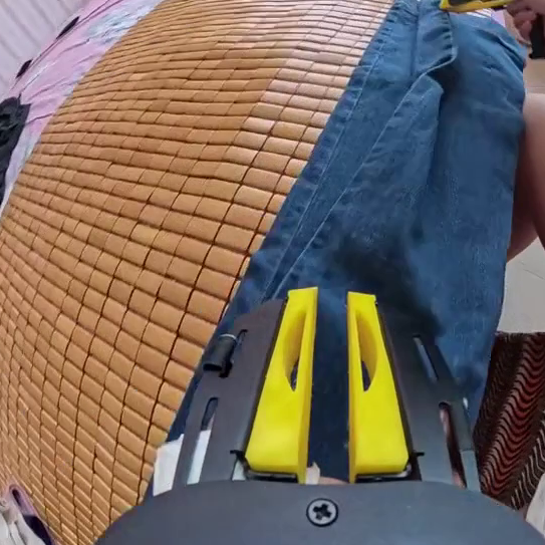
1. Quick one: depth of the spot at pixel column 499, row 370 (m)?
0.401
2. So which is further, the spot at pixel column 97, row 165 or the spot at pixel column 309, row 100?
spot at pixel column 97, row 165
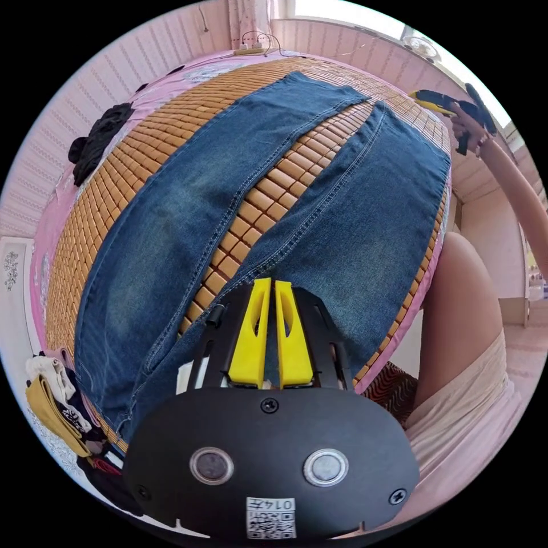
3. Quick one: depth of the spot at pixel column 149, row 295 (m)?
0.194
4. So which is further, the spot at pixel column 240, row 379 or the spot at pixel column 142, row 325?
spot at pixel column 142, row 325
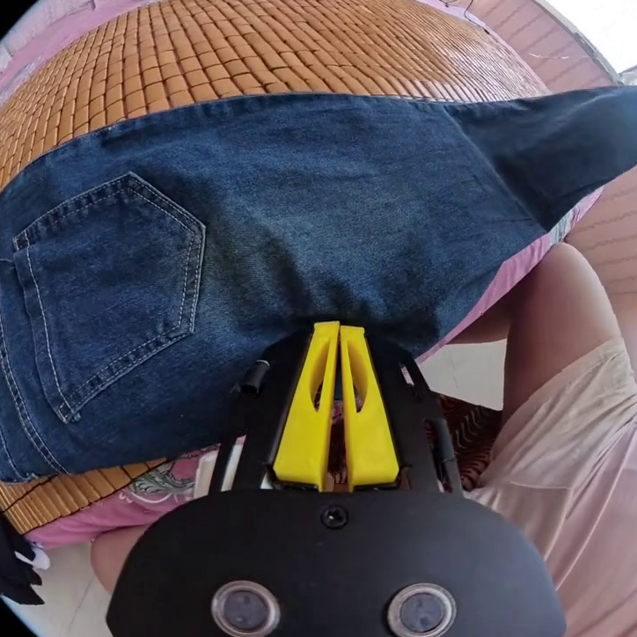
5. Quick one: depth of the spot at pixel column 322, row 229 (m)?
0.176
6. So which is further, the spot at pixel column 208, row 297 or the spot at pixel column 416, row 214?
spot at pixel column 416, row 214
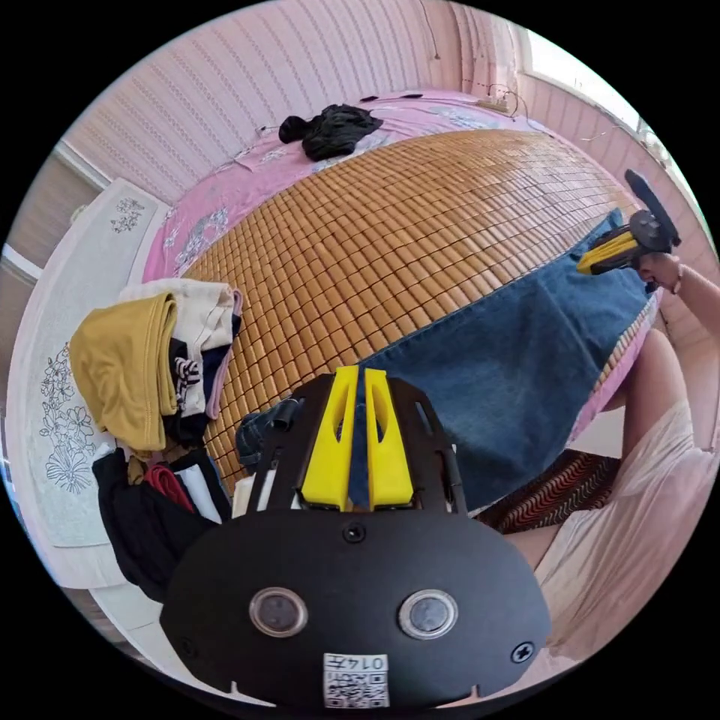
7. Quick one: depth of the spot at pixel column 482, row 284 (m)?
0.310
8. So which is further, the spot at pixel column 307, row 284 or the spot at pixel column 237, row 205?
spot at pixel column 237, row 205
